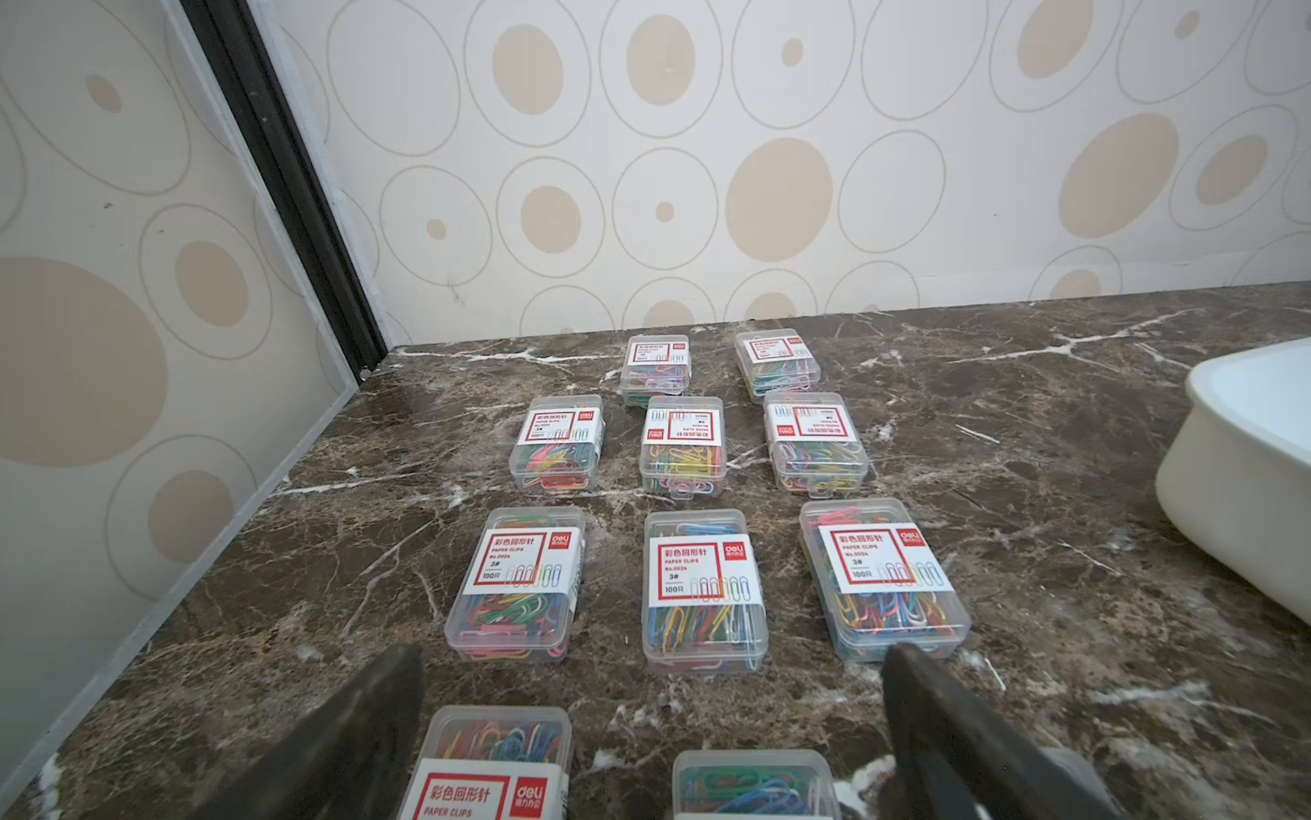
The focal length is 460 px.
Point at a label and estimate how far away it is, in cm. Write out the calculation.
Position in the image: (881, 556)
Opposite edges: (829, 559), (934, 557)
Apparent size = sqrt((934 - 829)^2 + (559 - 557)^2) = 105 px
Physical size ≈ 4.6 cm
Distance = focal length * physical size / apparent size = 460 * 4.6 / 105 = 20.2 cm
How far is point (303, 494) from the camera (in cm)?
29.8
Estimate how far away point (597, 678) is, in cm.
19.8
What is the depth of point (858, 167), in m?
0.437
